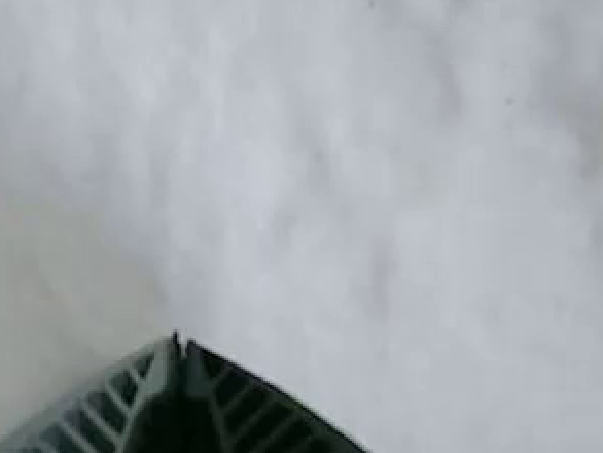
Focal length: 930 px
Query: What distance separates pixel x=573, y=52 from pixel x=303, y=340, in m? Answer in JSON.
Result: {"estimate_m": 0.051}
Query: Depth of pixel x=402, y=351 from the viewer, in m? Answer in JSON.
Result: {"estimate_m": 0.129}
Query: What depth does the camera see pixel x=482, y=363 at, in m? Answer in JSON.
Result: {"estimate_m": 0.129}
